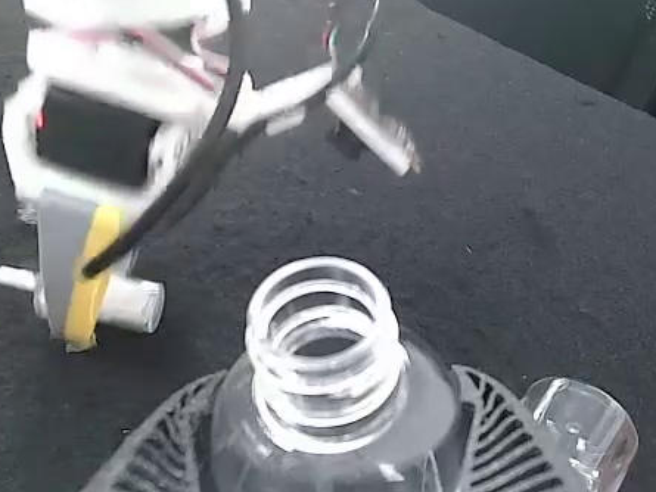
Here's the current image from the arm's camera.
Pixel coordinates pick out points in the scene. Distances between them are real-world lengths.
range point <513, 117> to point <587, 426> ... 8 inches
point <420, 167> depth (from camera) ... 13 inches
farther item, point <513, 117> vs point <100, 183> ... point <513, 117>
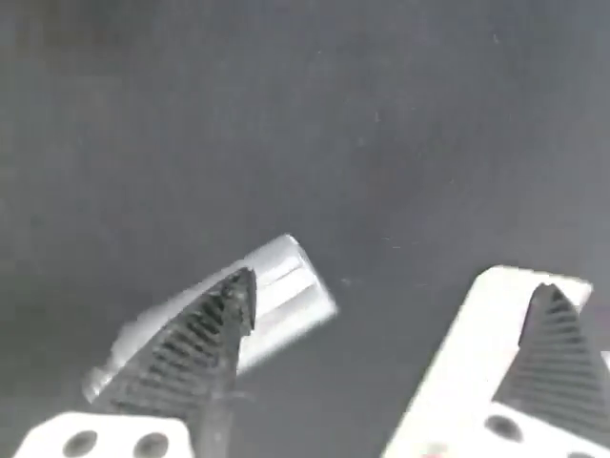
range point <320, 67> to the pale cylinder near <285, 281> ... 4 inches
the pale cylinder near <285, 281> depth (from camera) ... 9 inches
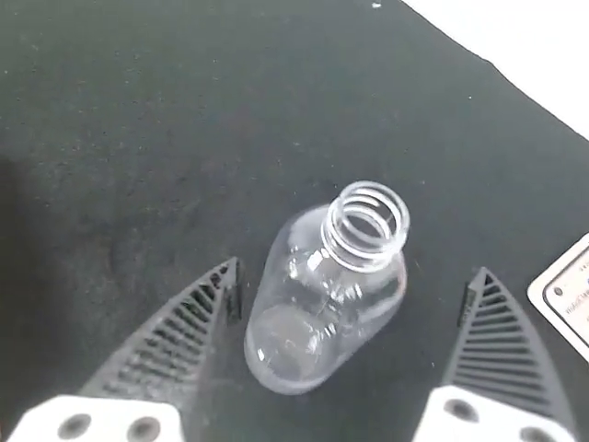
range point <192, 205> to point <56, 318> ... 3 inches
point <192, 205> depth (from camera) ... 9 inches
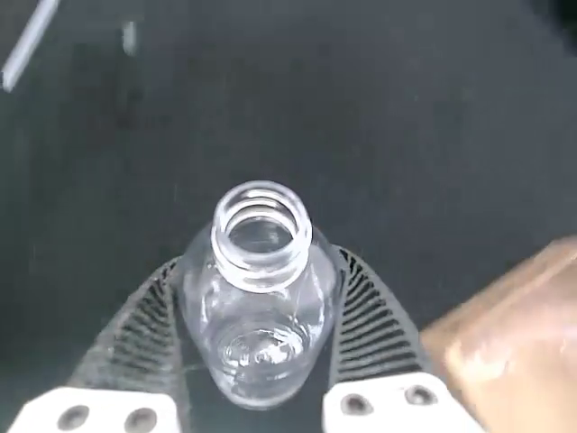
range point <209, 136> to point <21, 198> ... 4 inches
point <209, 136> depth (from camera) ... 11 inches
